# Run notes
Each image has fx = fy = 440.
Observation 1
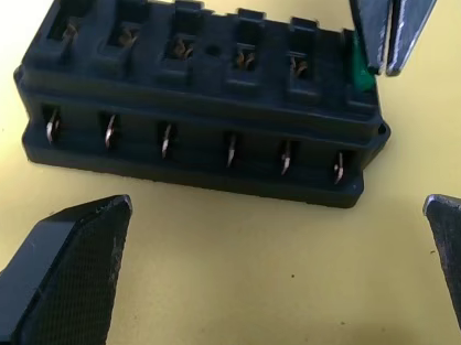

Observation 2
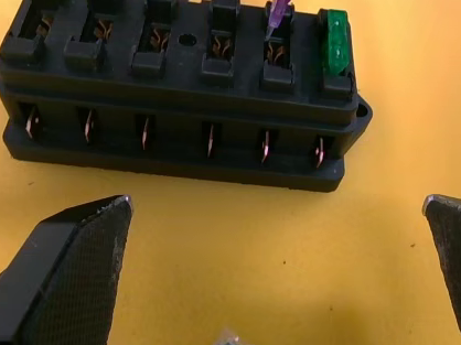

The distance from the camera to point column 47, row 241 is 7 cm.
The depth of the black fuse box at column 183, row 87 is 11 cm.
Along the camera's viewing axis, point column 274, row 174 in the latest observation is 13 cm out.
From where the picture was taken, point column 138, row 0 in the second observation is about 13 cm away.
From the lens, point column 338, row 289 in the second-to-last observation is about 11 cm away.
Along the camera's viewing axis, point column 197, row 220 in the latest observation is 13 cm out.
